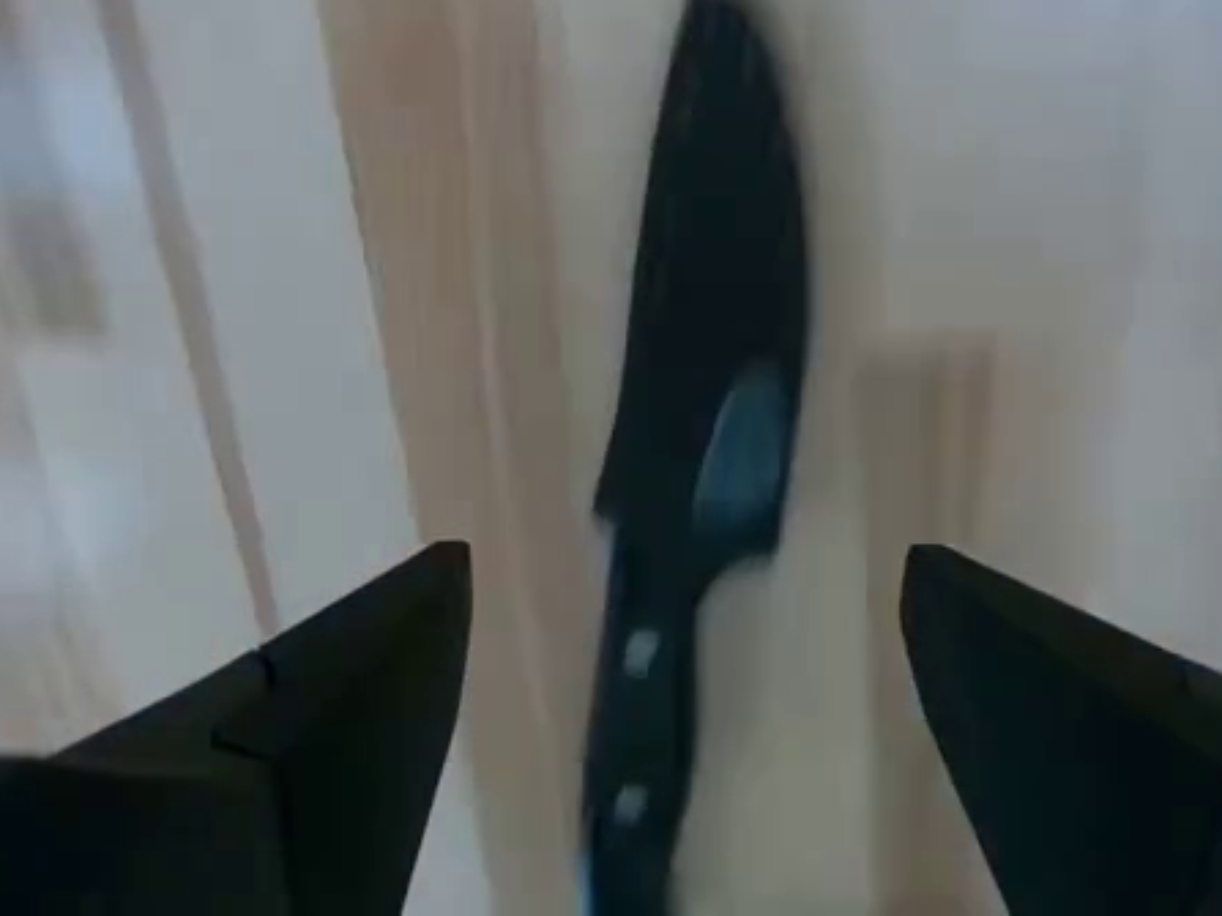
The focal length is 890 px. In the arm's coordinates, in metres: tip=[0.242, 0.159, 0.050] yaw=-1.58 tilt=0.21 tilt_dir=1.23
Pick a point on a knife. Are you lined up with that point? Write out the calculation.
Knife: at (693, 482)
Going straight down, the gripper lands at: (720, 468)
Gap right in the image ≈ -0.004 m
Gap up in the image ≈ -0.003 m
Image right, in the arm's axes = (cos(yaw), sin(yaw)) = (cos(-1.58), sin(-1.58)) = (-0.009, -1.000)
Image up, in the arm's axes = (-sin(yaw), cos(yaw)) = (1.000, -0.009)
Move = gap right × image right + gap up × image up = -0.004 × (-0.009, -1.000) + (-0.003) × (1.000, -0.009) = (-0.003, 0.004) m
Target = tip + move = (0.242, 0.159) + (-0.003, 0.004) = (0.239, 0.163) m
Length of the move = √((-0.003)² + 0.004²) = 0.005 m
Lined up (within 0.02 m)? 0.005 < 0.02, so yes
